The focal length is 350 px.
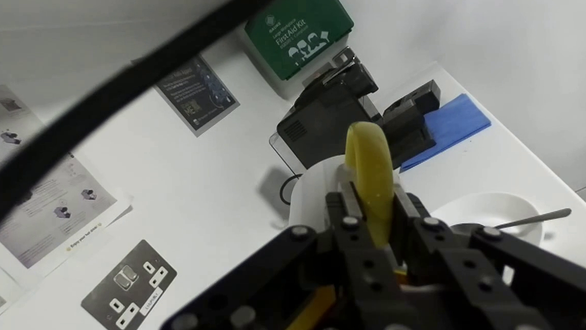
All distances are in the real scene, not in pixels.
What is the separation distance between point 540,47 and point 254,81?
3.374 feet

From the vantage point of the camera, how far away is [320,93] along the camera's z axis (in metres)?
0.748

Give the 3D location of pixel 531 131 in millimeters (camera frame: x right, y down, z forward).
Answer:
(935, -133, 1354)

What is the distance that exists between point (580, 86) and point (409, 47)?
24.67 inches

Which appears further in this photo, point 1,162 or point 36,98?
point 36,98

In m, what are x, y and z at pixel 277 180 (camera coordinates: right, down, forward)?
(-0.048, 0.047, 1.069)

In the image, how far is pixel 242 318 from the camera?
3.45 inches

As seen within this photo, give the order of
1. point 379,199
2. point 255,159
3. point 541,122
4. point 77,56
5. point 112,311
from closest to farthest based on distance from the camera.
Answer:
point 379,199 < point 112,311 < point 77,56 < point 255,159 < point 541,122

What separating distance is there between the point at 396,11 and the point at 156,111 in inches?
36.48

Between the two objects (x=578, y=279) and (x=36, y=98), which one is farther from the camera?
(x=36, y=98)

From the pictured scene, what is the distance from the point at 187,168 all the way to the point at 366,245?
0.719 metres

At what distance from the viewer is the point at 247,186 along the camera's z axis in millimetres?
933

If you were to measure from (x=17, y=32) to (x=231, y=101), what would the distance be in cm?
56.0

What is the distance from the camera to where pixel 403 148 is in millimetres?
785

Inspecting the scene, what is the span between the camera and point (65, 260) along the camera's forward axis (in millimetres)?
489

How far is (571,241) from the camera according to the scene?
0.360m

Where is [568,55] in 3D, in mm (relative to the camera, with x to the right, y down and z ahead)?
(967, -385, 1207)

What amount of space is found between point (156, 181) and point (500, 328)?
69.2 cm

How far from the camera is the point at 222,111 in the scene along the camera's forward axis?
3.367 feet

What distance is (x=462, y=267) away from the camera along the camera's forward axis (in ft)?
0.309

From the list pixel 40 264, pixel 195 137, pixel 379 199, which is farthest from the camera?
pixel 195 137

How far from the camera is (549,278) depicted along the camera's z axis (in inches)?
3.84

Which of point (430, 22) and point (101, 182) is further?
point (430, 22)
